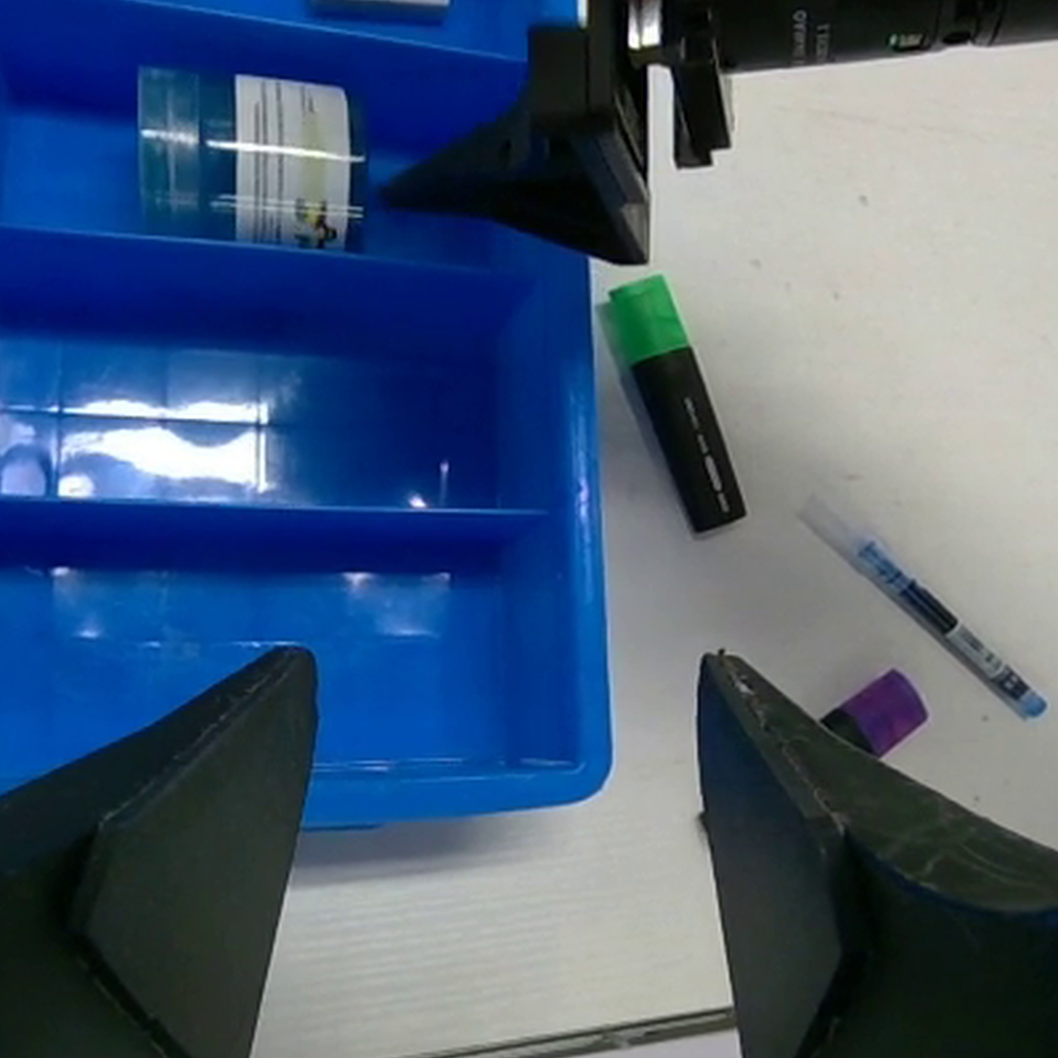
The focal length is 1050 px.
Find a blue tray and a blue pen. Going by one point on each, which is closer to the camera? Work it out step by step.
Blue tray: pixel (168, 460), depth ≈ 36.4 cm
Blue pen: pixel (863, 547), depth ≈ 44.3 cm
Compare the depths: 36.4 < 44.3
Closer to the camera: blue tray
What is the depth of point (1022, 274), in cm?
50.0
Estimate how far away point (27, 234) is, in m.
0.309
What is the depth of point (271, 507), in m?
0.318
